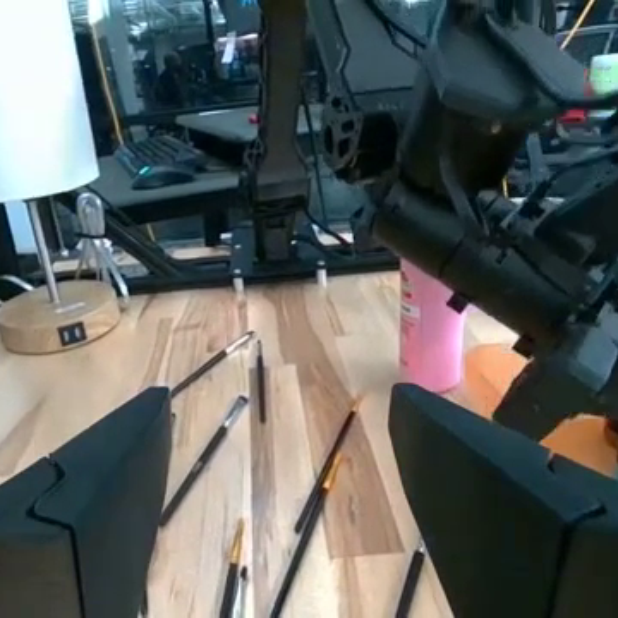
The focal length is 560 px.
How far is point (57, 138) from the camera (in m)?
0.54
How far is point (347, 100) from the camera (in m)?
0.34
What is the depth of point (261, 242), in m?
0.73
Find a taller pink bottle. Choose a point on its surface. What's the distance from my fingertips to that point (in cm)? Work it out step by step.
Where the fingertips would meet: at (291, 404), depth ≈ 10.9 cm
Taller pink bottle: at (430, 354), depth ≈ 44.8 cm
Forward = object depth - fingertip depth = 44.8 - 10.9 = 33.9 cm
Right of the fingertips ≈ 14.5 cm
Down from the fingertips ≈ 1.8 cm
Distance = sqrt(forward^2 + right^2 + down^2) = sqrt(33.9^2 + 14.5^2 + 1.8^2) = 36.9 cm
